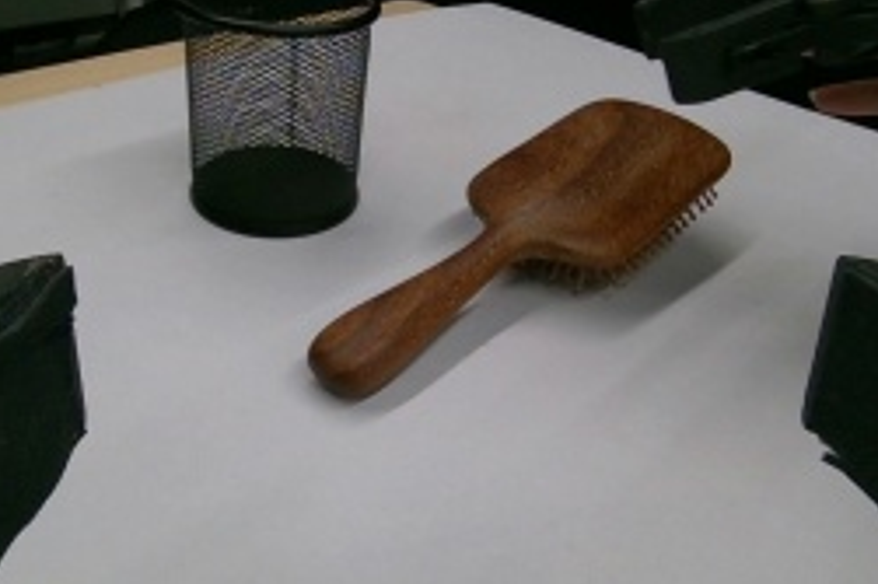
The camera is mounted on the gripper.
Someone sees this photo reflected in a mirror. Which half, left or right, should they look at to find the cup? -> right
If a strip of tape covers one side edge of the picture far enough to hide the wooden hairbrush but not the handle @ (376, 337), which edge is it on: left or right? -> right
In a mirrored copy of this image, which would be further right, the wooden hairbrush or the handle? -> the handle
If the cup were pushed a little toward the right edge of the frame, would it get farther from the centre? -> no
